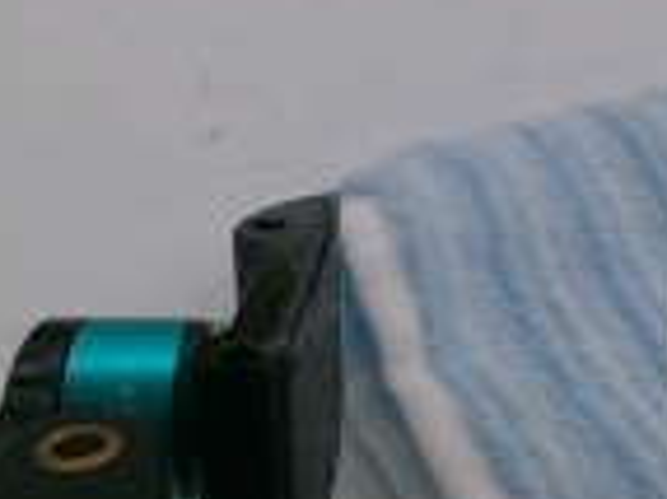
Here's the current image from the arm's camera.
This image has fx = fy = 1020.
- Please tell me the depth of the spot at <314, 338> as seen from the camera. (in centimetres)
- About 8.3 cm.
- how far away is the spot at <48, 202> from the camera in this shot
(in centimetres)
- About 15.8 cm.
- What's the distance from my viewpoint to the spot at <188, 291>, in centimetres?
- About 15.4 cm.
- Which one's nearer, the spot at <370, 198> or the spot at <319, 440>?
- The spot at <319, 440>.
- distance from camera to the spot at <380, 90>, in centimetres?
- About 19.2 cm.
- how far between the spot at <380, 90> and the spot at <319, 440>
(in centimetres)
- About 11.8 cm.
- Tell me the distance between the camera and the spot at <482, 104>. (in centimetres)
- About 19.6 cm.
